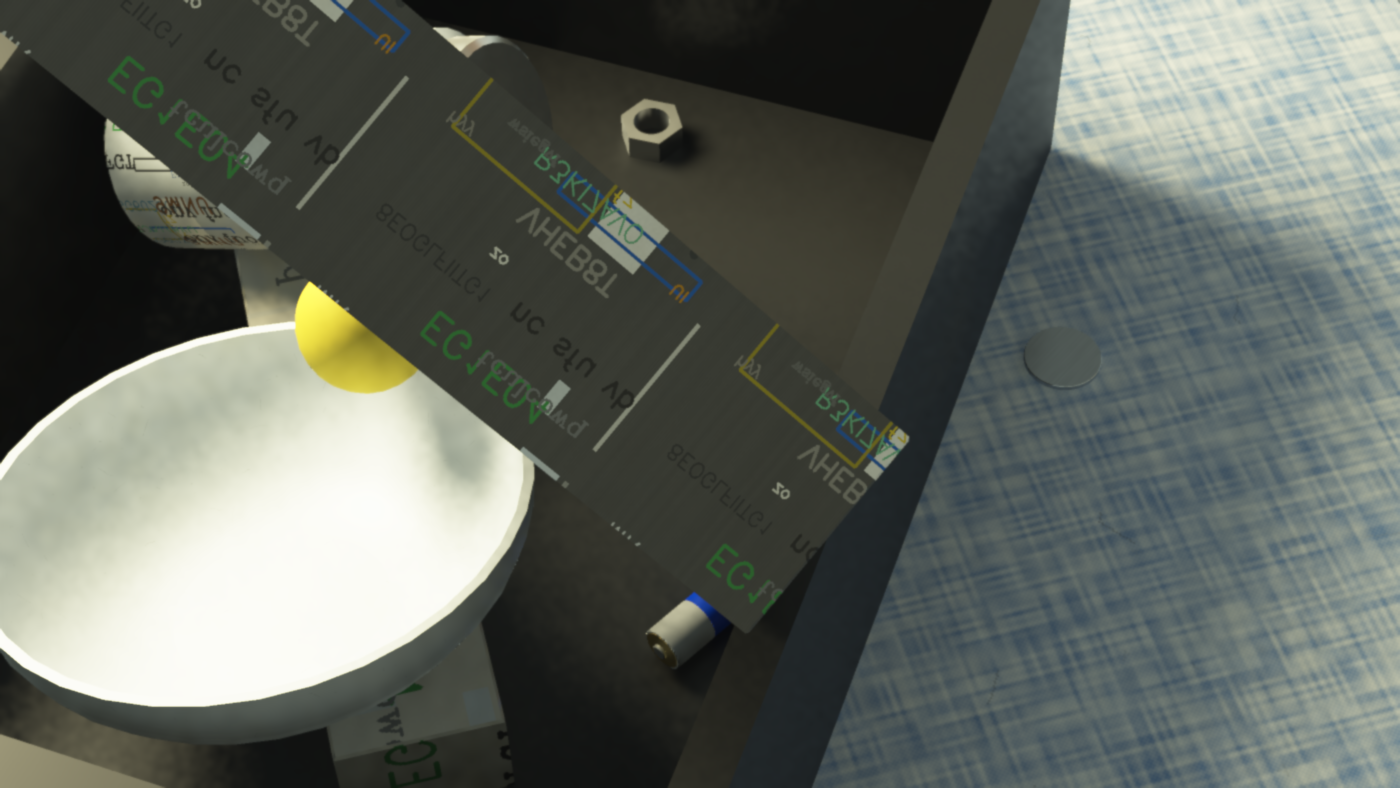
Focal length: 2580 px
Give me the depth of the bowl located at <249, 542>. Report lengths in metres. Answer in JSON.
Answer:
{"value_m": 0.758}
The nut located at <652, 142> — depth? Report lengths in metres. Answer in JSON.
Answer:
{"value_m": 0.897}
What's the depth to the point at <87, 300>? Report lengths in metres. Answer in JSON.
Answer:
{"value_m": 0.866}
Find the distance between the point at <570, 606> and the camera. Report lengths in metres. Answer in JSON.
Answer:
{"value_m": 0.791}
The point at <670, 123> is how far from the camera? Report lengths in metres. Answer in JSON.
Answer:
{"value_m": 0.902}
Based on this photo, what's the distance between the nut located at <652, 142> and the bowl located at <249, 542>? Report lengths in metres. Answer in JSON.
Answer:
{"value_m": 0.223}
